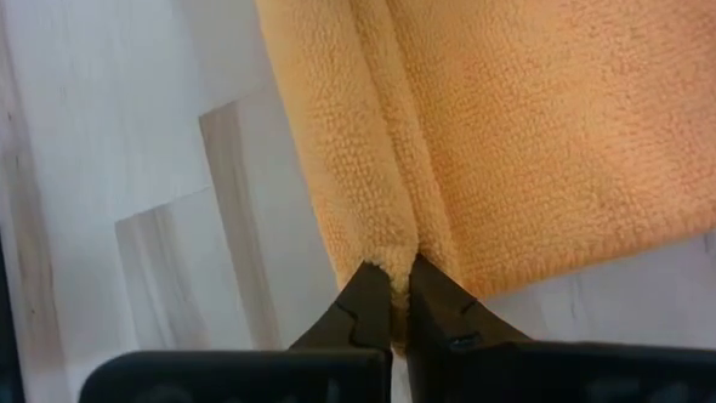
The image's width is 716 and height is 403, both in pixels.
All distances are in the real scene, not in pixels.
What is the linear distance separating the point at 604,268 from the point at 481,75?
0.208ft

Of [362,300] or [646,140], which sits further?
[646,140]

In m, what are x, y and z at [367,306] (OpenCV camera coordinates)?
(0.002, 0.019, 0.073)

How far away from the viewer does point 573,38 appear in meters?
0.11

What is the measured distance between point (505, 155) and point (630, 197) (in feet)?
0.11

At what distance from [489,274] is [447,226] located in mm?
18

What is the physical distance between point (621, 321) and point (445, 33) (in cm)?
9.4

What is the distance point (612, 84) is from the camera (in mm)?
109

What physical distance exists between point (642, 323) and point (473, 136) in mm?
66

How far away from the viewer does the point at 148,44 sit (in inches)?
5.39

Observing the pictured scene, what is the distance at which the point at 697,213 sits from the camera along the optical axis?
10.2 cm

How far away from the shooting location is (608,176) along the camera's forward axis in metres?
0.11

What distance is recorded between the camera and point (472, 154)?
0.373 ft

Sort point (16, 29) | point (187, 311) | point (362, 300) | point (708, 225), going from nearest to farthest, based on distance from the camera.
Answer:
1. point (362, 300)
2. point (708, 225)
3. point (187, 311)
4. point (16, 29)

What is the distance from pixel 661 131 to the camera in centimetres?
10.6

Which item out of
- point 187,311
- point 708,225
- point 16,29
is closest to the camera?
point 708,225

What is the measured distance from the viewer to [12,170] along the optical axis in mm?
146

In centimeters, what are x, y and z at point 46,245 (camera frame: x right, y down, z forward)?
(-11.4, 1.6, 14.0)

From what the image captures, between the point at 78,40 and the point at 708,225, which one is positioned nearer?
the point at 708,225

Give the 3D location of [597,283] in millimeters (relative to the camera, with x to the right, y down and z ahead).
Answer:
(65, 22, 107)

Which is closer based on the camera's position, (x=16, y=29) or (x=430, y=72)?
(x=430, y=72)

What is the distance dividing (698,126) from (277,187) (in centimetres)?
11.7

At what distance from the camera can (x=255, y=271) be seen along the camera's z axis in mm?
123
